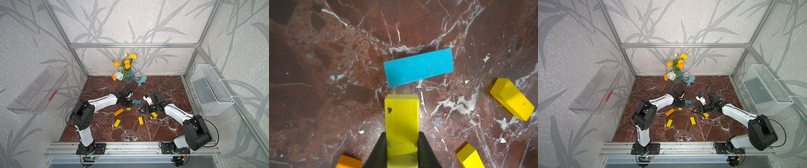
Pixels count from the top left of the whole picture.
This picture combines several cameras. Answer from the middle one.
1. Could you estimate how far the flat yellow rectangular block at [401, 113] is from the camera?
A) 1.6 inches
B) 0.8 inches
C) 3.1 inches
C
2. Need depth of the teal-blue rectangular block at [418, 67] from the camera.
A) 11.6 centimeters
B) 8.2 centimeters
A
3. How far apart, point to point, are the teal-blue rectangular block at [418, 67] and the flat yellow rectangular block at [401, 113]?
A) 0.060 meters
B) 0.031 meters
A
